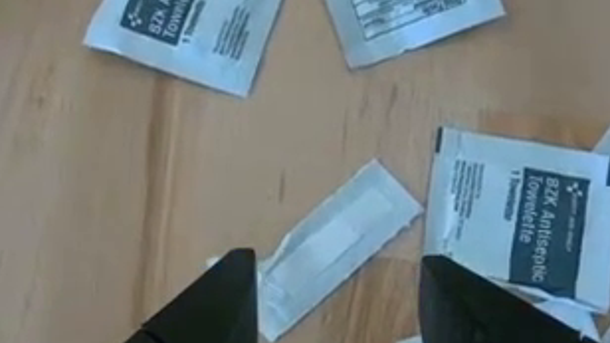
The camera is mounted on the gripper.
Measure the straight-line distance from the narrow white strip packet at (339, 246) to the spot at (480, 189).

4.6 cm

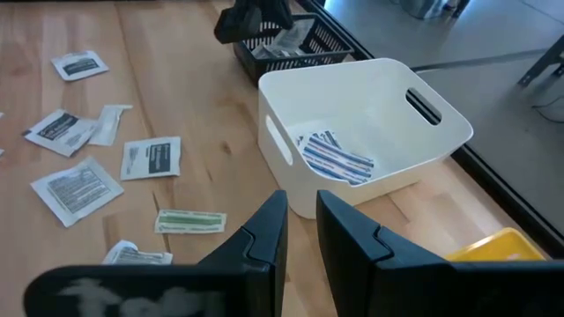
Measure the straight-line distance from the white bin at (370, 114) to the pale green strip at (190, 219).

26.7 cm

